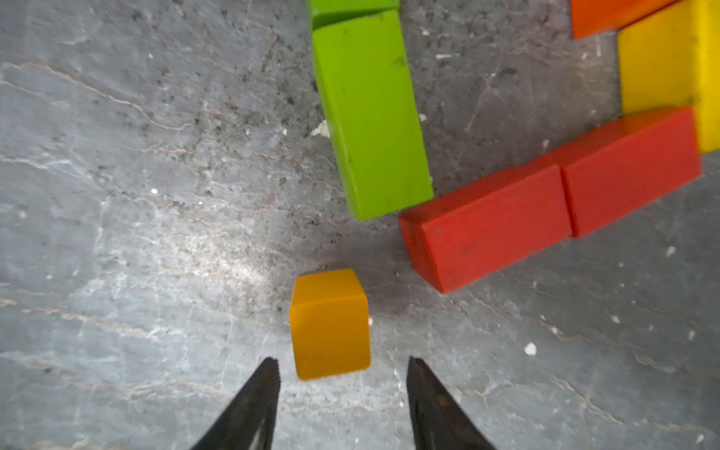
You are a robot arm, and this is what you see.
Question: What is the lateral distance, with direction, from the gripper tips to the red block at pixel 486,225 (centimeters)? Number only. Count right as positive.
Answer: +5.3

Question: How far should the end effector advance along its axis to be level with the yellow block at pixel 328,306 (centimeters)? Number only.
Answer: 0.9

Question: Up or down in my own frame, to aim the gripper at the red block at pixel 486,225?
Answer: up

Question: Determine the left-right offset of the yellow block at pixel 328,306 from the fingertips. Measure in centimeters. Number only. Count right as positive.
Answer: -0.8

